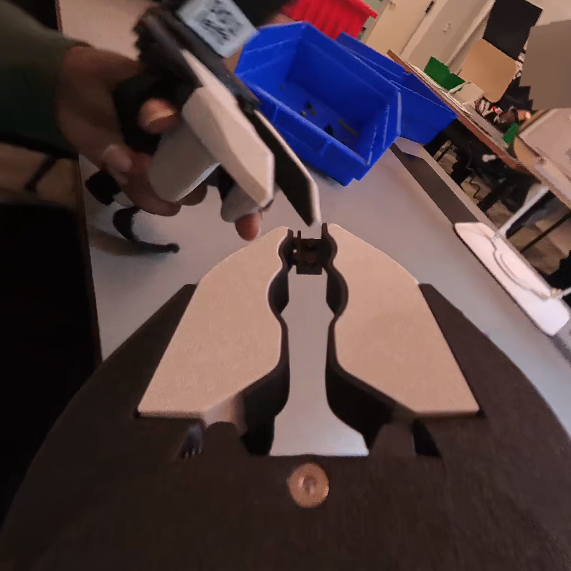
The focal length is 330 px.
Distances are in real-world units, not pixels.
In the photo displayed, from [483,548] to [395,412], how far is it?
0.023m

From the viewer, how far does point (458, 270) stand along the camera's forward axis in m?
0.471

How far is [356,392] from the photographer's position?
7.0 cm

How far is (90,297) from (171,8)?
0.180 meters

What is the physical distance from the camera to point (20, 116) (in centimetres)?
22.7

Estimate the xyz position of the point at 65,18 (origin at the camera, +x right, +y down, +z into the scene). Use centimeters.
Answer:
(-25.5, -31.4, 37.6)

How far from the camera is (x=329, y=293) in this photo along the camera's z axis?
105 mm

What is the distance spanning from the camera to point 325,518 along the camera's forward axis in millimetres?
50

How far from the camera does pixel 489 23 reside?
165.1 cm

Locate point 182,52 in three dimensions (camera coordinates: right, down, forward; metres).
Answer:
(-0.048, -0.113, 0.152)

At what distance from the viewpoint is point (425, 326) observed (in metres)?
0.081

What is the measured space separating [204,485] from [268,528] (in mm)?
11

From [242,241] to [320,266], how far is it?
181mm

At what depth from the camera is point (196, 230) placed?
0.917 feet

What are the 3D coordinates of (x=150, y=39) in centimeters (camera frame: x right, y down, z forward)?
(-6.0, -11.2, 14.4)

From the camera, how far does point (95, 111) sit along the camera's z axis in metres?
0.206
